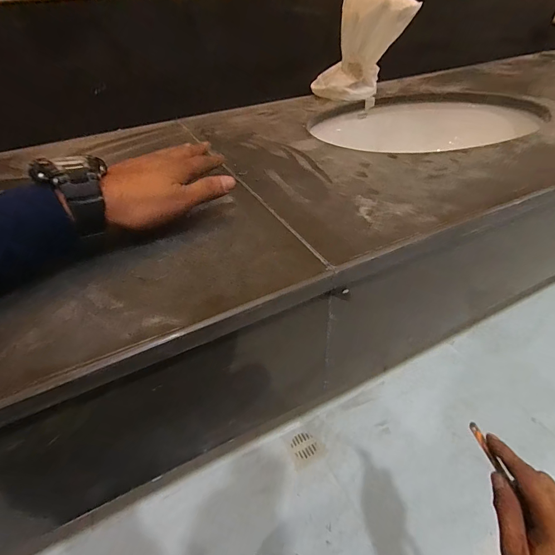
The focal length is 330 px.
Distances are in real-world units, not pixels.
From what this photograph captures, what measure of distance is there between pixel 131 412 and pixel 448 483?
3.007ft

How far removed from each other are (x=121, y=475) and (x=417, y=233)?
36.4 centimetres

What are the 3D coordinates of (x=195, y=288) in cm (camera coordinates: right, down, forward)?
(-6.6, 0.9, 26.5)

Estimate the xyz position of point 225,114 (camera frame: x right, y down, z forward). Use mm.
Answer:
(-107, -339, 682)

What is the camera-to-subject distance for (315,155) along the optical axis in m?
0.471

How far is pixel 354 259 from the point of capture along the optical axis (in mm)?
278

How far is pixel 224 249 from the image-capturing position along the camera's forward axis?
1.007ft

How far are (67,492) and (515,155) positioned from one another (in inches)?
24.36

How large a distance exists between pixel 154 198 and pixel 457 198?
1.006ft

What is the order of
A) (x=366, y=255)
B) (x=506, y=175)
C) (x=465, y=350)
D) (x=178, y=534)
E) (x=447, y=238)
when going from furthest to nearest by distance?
(x=465, y=350) → (x=178, y=534) → (x=506, y=175) → (x=447, y=238) → (x=366, y=255)

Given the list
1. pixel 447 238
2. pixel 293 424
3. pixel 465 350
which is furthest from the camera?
pixel 465 350

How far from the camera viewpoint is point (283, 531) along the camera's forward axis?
0.799 meters

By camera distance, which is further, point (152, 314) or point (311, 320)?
point (311, 320)

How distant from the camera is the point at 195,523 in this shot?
82.7 centimetres

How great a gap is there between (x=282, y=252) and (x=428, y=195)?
0.187 m

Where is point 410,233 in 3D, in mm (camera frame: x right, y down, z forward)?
(123, -41, 304)

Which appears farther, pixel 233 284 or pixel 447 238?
pixel 447 238

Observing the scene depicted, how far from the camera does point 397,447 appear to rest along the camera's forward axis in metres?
0.932

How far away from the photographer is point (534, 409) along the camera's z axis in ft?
3.179

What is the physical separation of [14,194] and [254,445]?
2.952 feet

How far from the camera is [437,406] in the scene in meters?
1.002

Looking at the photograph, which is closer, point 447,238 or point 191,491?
point 447,238

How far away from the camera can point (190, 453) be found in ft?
1.133
